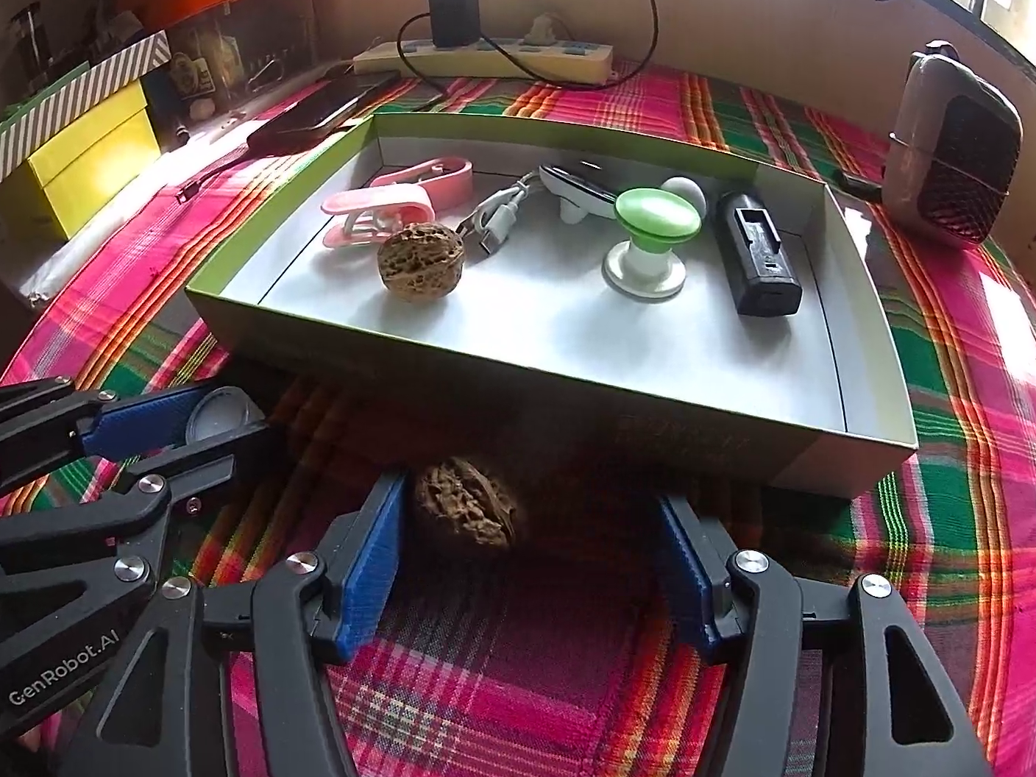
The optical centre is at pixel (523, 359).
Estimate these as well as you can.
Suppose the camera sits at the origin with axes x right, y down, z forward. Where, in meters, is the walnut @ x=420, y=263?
(-0.035, -0.033, 0.151)

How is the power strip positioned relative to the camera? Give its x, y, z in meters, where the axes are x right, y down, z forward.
(0.037, -0.259, 0.331)

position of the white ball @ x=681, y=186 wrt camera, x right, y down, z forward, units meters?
(0.070, -0.076, 0.179)

